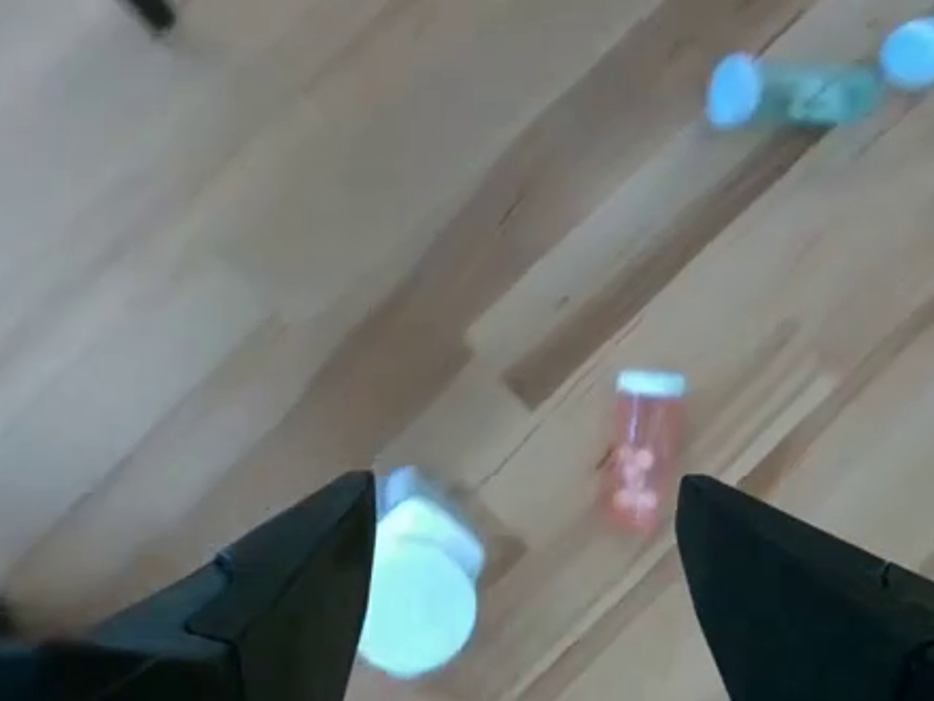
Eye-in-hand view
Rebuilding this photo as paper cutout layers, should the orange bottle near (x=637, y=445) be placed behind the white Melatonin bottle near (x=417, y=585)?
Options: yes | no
yes
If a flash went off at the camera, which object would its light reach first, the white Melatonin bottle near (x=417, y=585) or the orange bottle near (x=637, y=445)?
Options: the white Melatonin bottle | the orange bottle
the white Melatonin bottle
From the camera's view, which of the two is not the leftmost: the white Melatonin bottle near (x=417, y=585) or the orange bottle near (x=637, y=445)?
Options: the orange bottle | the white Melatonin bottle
the orange bottle
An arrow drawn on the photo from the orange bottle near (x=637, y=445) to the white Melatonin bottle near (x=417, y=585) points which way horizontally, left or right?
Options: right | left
left
